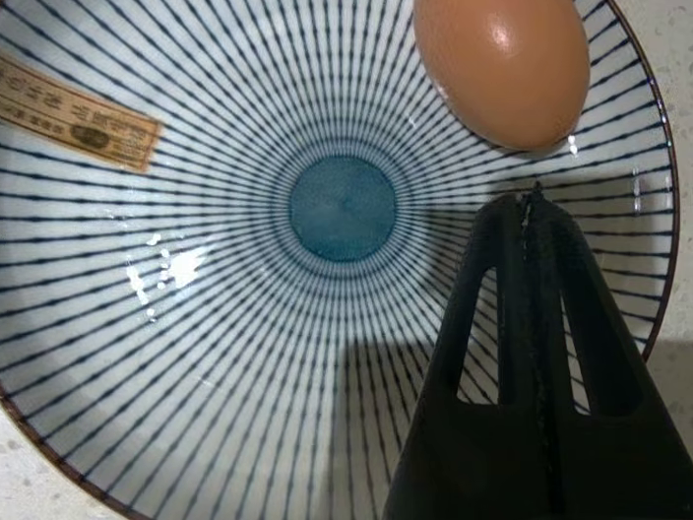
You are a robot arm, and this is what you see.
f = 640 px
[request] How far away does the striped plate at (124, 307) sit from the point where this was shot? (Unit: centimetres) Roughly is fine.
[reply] 18
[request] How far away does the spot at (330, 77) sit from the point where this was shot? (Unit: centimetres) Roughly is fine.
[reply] 18
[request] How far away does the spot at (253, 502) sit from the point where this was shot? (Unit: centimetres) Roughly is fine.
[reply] 17
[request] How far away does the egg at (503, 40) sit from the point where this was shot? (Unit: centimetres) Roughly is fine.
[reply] 15
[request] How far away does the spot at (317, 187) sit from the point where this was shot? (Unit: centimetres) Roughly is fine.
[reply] 18
